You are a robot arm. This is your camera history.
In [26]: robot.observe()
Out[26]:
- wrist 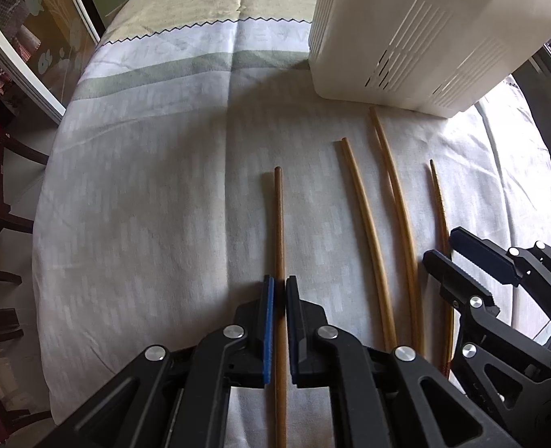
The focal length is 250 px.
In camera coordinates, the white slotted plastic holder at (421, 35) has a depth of 8.5 centimetres.
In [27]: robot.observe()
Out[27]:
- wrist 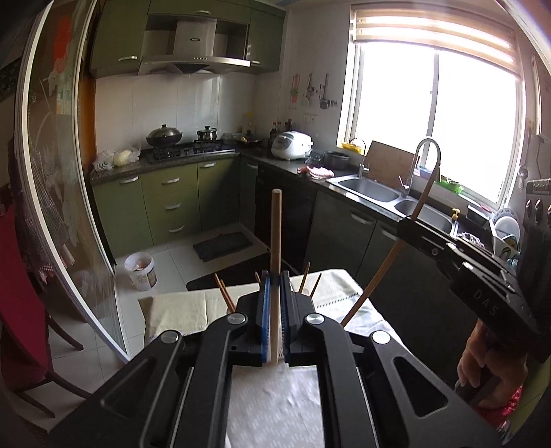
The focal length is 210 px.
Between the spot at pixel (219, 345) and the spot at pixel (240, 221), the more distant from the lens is the spot at pixel (240, 221).
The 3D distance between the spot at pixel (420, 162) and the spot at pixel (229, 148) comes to 157.8 centimetres.
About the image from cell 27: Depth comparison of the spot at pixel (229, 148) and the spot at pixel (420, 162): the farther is the spot at pixel (229, 148).
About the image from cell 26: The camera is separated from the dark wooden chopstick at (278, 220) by 13.4 centimetres.
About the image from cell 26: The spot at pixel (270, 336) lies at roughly 8.3 centimetres from the camera.
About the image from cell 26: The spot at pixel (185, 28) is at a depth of 16.3 centimetres.
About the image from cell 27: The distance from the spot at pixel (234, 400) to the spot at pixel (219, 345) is 38.1 centimetres.
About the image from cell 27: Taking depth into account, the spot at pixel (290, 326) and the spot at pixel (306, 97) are 203.0 centimetres apart.
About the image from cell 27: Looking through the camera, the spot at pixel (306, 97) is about 167.8 centimetres away.
